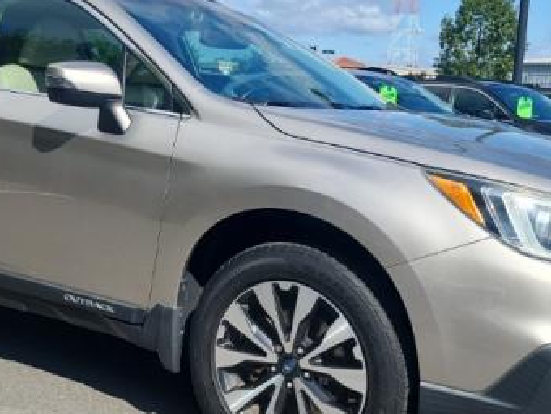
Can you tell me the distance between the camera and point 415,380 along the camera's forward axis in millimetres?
2836

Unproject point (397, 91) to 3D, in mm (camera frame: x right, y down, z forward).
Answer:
(1356, -1284, 9917)

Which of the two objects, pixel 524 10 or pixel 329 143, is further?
pixel 524 10

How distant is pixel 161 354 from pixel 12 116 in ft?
3.84

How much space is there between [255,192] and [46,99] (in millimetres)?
1076

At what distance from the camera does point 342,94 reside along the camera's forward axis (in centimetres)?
396

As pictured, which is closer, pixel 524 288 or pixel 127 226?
pixel 524 288

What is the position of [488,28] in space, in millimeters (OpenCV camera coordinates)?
(13654, -11483, 57630)

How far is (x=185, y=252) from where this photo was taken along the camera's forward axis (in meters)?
3.15

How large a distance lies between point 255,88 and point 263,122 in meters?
0.40

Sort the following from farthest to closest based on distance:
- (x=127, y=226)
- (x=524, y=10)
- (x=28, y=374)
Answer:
(x=524, y=10), (x=28, y=374), (x=127, y=226)

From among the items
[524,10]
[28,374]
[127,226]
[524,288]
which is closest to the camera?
[524,288]

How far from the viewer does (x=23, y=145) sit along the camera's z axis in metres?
3.50

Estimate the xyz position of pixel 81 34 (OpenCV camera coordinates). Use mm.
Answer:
(-800, -709, 3582)

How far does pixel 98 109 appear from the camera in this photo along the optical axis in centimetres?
336

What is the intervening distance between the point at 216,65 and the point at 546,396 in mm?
1761

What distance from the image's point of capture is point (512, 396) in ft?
8.78

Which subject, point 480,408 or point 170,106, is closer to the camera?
point 480,408

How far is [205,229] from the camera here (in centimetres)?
310

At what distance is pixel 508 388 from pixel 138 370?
1.99 meters

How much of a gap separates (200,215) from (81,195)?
21.3 inches

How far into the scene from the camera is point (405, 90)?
10136 millimetres

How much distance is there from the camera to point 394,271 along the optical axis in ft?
9.08
